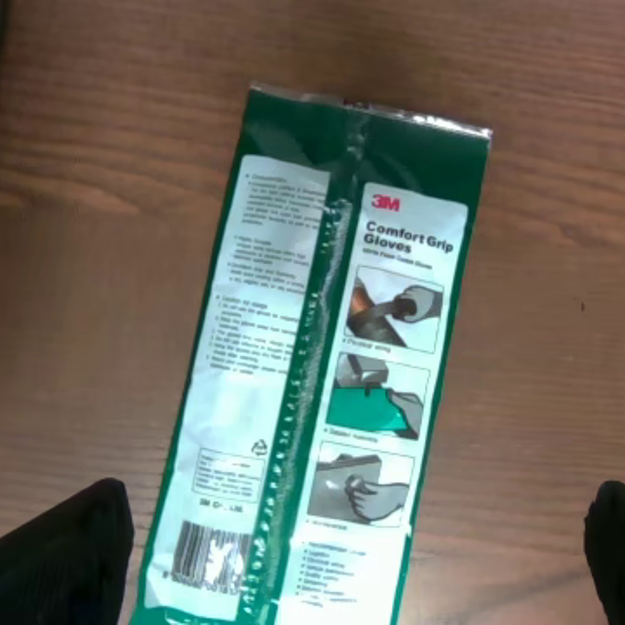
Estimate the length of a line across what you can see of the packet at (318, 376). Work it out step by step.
Physical size: about 14.0 cm
Edge pixels: (192, 352), (439, 400)
Size in the image = sqrt((439 - 192)^2 + (400 - 352)^2) = 252 px
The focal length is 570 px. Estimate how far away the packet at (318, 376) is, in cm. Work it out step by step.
Depth = focal length * physical size / size in the image = 570 * 14.0 / 252 = 31.7 cm
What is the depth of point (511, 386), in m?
0.327
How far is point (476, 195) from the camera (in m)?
0.329
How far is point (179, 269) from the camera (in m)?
0.314
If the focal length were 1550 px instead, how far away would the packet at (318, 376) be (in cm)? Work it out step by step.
Depth = focal length * physical size / size in the image = 1550 * 14.0 / 252 = 86.1 cm
